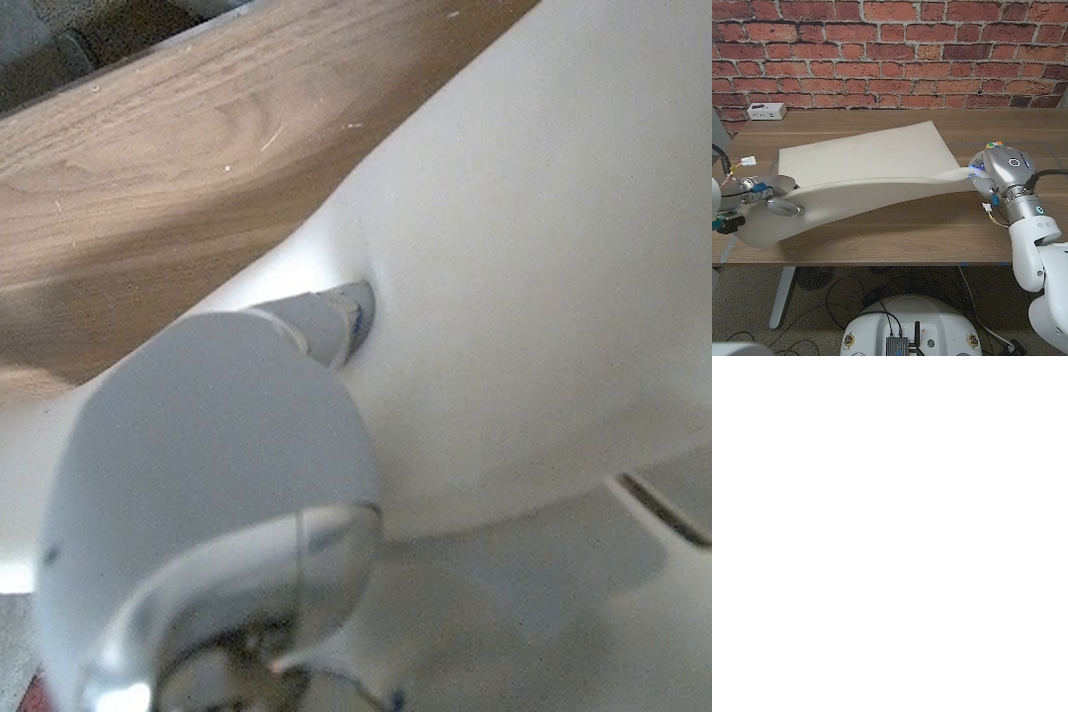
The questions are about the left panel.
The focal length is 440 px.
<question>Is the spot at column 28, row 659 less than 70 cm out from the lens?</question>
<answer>no</answer>
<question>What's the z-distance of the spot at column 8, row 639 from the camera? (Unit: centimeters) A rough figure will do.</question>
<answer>96 cm</answer>
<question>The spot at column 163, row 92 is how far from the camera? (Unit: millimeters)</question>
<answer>266 mm</answer>
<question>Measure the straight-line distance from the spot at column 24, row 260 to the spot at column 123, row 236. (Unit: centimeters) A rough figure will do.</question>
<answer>12 cm</answer>
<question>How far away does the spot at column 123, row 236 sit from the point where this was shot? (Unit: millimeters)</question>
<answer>355 mm</answer>
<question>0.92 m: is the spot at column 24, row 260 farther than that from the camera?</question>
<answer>no</answer>
